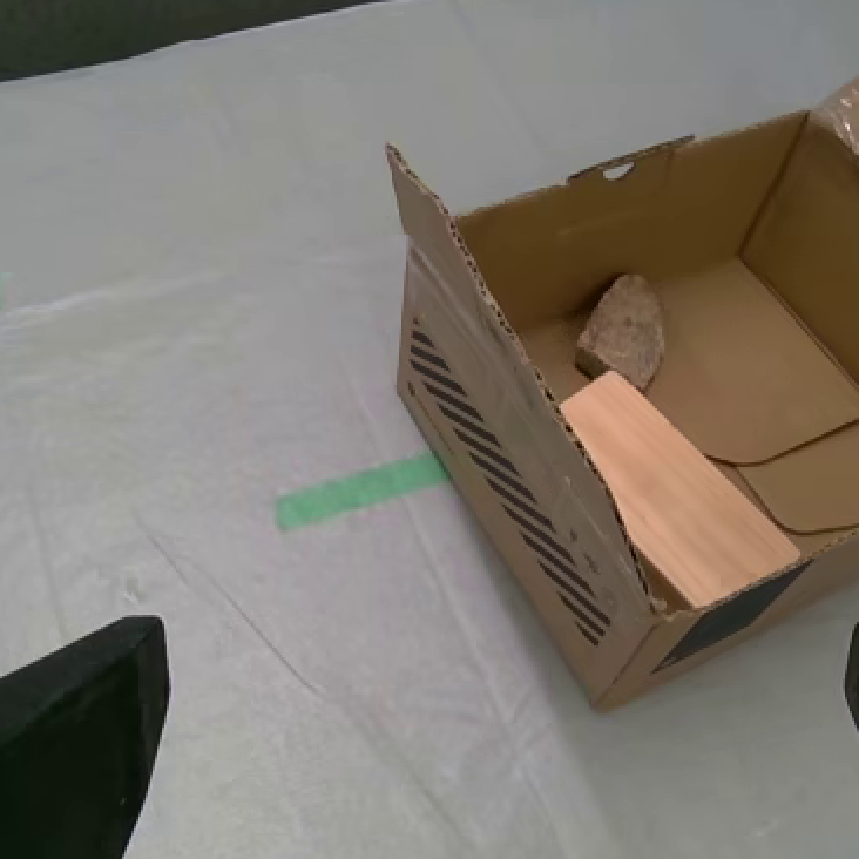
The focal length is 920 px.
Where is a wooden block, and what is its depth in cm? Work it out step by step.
Pixel: (623, 334)
Opposite edges: (593, 315), (662, 349)
Span in pixels = sqrt((662 - 593)^2 + (349 - 315)^2) = 77 px
Real span: about 4.0 cm
Depth = focal length * real span / span in pixels = 920 * 4.0 / 77 = 47.8 cm
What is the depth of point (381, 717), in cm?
39.4
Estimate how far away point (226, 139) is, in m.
0.560
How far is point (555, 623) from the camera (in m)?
0.399
